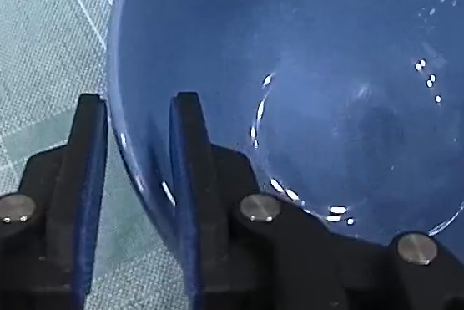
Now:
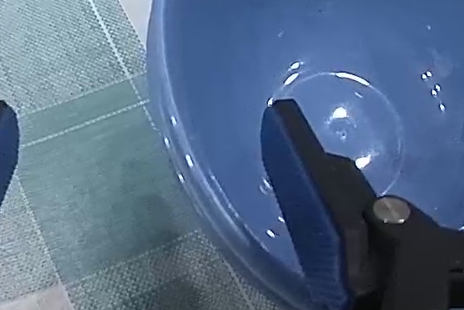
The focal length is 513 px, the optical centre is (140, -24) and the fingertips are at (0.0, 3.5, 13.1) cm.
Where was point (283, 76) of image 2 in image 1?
[265, 73]
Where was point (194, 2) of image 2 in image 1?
[164, 10]
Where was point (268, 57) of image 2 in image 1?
[248, 55]
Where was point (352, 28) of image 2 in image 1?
[337, 21]
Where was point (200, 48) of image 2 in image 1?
[173, 53]
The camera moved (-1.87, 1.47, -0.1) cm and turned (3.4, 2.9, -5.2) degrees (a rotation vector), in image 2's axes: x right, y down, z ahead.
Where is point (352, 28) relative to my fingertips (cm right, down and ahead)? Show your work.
In image 1: (337, 21)
Lens distortion: large, but it mostly cancels out here
With the camera's turn undone = (337, 21) rotated by (-3.4, -2.9, 5.2) degrees = (303, 67)
Shift in x = 303 - 352 = -49 px
Pixels from centre = 303 - 140 = 163 px
Depth = (focal length × move right - pixels from centre × move ahead) / shift = (513 × (-1.87) - 163 × (-0.1)) / (-49) = (-959.31 - (-16.3)) / (-49) = -943.01 / (-49) = 19.2 cm
Right of the camera ≈ 8.5 cm
Down from the camera ≈ 2.1 cm
From the fingertips = (right, down, depth) - fingertips = (8.5, 2.1, 19.2) - (0.0, 3.5, 13.1) = (8.5, -1.4, 6.1) cm
Is that point where the fingertips would close? no
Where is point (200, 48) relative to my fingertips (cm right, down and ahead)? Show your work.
In image 1: (173, 53)
Lens distortion: small
With the camera's turn undone = (173, 53) rotated by (-3.4, -2.9, 5.2) degrees = (139, 86)
Shift in x = 139 - 200 = -61 px
Pixels from centre = 139 - 140 = -1 px
Depth = (focal length × move right - pixels from centre × move ahead) / shift = (513 × (-1.87) - (-1) × (-0.1)) / (-61) = (-959.31 - 0.1) / (-61) = -959.41 / (-61) = 15.7 cm
Right of the camera = (x - centre x) × depth / focal length = (200 - 140) × 15.7 / 513 = 1.8 cm
Down from the camera = (y - centre y) × depth / focal length = (48 - (-24)) × 15.7 / 513 = 2.2 cm
From the fingertips = (right, down, depth) - fingertips = (1.8, 2.2, 15.7) - (0.0, 3.5, 13.1) = (1.8, -1.3, 2.6) cm
Is that point where the fingertips would close? no
